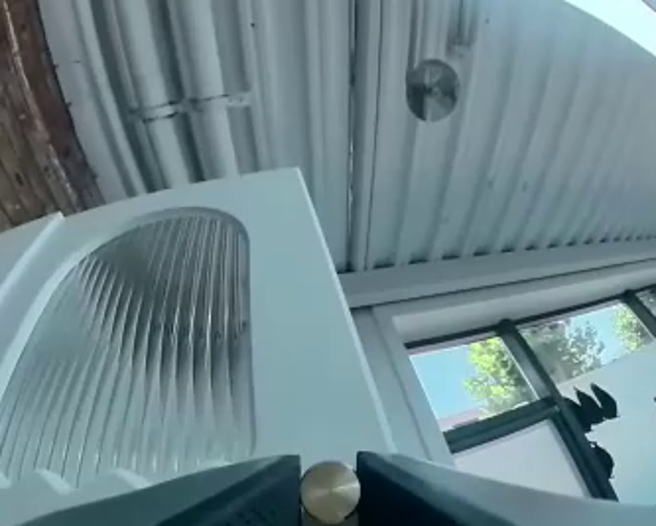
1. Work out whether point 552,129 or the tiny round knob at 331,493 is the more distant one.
point 552,129
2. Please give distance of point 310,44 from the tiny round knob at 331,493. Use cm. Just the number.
144.7
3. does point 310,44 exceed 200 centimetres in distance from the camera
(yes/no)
no
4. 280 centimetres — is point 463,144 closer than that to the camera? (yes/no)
yes
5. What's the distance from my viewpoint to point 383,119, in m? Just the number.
1.381
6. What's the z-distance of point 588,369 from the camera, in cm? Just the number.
178.2
